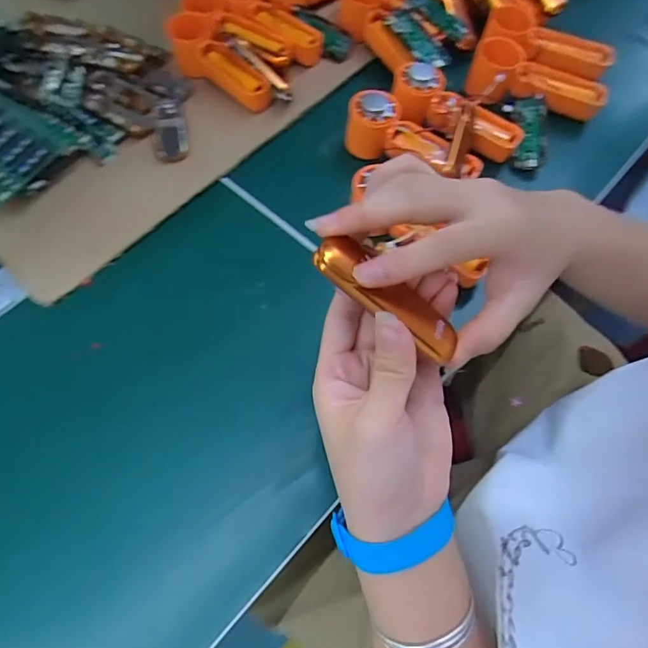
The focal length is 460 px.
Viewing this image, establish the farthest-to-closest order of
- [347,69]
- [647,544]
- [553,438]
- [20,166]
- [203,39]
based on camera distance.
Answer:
1. [347,69]
2. [203,39]
3. [20,166]
4. [553,438]
5. [647,544]

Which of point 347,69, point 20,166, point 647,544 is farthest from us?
point 347,69

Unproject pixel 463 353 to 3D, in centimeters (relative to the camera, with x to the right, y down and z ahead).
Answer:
(6.9, 1.5, 23.2)

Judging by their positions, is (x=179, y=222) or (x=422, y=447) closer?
(x=422, y=447)

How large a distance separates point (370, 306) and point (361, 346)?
3.7 cm

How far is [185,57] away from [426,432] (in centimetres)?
43.8

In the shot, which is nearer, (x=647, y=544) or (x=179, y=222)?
(x=647, y=544)

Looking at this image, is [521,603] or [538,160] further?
[538,160]

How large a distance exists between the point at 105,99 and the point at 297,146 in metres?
0.204

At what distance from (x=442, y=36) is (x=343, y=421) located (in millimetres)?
458

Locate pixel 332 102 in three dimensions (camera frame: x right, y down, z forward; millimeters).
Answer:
(8, -231, 478)

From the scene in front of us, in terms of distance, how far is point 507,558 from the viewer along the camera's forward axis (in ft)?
0.777

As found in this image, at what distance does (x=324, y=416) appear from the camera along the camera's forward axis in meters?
0.236

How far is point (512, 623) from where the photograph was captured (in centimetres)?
22.1

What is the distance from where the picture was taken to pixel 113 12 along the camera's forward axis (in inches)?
22.09

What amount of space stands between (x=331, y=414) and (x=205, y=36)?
0.423m

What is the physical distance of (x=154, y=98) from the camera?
1.531 ft

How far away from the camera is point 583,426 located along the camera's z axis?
0.313 m

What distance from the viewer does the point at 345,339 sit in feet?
0.806

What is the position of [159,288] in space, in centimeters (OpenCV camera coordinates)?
(-15.0, -3.2, 40.9)

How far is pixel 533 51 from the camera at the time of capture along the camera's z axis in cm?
47.2

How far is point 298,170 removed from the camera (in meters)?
0.448

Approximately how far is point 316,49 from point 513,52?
0.196 m
